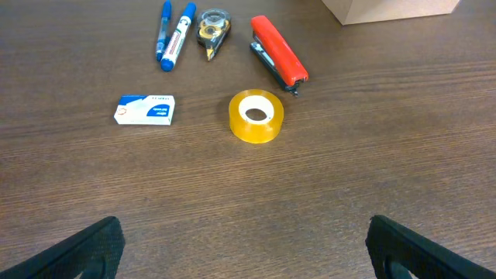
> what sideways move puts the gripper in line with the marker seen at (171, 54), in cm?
9.0 left
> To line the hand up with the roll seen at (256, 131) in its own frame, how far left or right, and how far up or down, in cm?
0.7 right; 2.4 down
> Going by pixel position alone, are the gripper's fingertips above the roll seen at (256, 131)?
no
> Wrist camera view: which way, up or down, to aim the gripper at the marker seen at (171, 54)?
up
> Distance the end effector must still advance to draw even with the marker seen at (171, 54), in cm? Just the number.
23.6
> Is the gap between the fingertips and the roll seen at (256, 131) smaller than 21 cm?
yes
